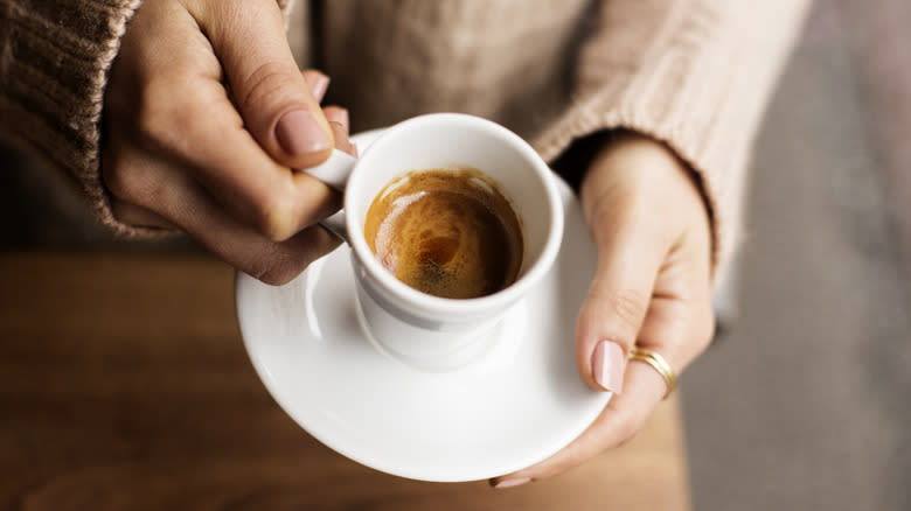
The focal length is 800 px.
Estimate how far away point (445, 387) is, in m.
0.264
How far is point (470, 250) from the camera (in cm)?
27.3
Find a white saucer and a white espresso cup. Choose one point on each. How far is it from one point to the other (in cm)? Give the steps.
White saucer: at (425, 401), depth ≈ 26.1 cm
White espresso cup: at (418, 309), depth ≈ 22.3 cm
Gap in the image plane ≈ 3.3 cm
Depth gap = 26.1 - 22.3 = 3.8 cm
Total distance = √(gap in the image plane² + depth gap²) = √(3.3² + 3.8²) = 5.0 cm
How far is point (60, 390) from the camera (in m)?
0.338
